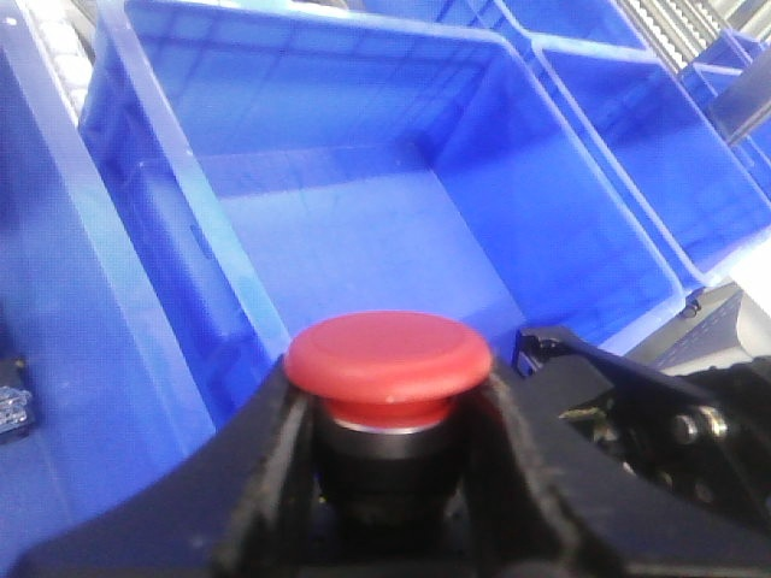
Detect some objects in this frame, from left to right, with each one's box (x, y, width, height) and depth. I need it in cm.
1. blue plastic bin: [0, 0, 213, 576], 26.4 cm
2. blue plastic bin: [82, 1, 601, 413], 54.9 cm
3. black plastic part: [314, 409, 152, 139], 8.6 cm
4. blue plastic bin: [535, 45, 236, 244], 98.4 cm

